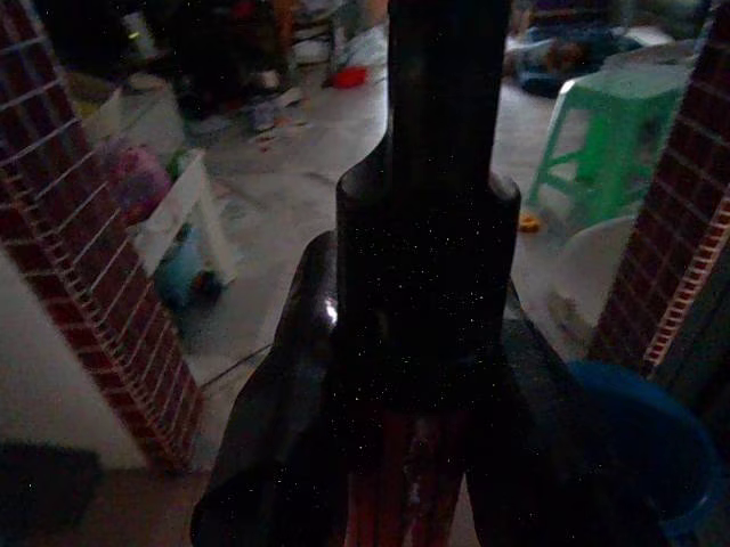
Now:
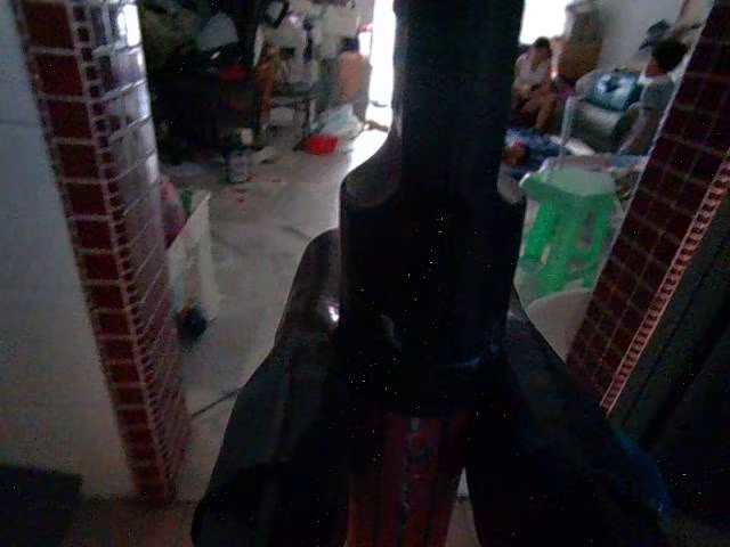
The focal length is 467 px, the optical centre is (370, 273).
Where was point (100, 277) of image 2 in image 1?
[36, 266]
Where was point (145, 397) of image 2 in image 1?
[124, 380]
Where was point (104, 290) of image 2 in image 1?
[46, 280]
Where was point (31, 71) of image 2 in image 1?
out of view
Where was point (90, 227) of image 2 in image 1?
[3, 216]
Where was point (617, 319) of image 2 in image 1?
[663, 257]
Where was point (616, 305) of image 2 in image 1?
[661, 241]
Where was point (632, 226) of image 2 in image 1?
[680, 136]
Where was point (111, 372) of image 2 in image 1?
[83, 360]
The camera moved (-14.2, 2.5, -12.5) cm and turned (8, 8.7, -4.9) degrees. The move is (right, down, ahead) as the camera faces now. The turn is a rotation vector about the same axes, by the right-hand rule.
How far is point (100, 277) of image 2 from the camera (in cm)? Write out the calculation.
In image 1: (36, 266)
Lens distortion: small
Without the rotation = (36, 266) rotated by (-8, -8.7, 4.9) degrees = (-88, 299)
Parallax in x = -88 − 100 = -188 px
Pixels from centre = -88 − 370 = -458 px
Depth = (focal length × move right − pixels from centre × move ahead) / parallax = (467 × (-14.2) − (-458) × (-12.5)) / (-188) = (-6631.4 − 5725) / (-188) = -12356.4 / (-188) = 65.7 cm
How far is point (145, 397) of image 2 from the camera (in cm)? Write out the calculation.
In image 1: (124, 380)
Lens distortion: small
Without the rotation = (124, 380) rotated by (-8, -8.7, 4.9) degrees = (-2, 438)
Parallax in x = -2 − 145 = -147 px
Pixels from centre = -2 − 370 = -372 px
Depth = (focal length × move right − pixels from centre × move ahead) / parallax = (467 × (-14.2) − (-372) × (-12.5)) / (-147) = (-6631.4 − 4650) / (-147) = -11281.4 / (-147) = 76.7 cm
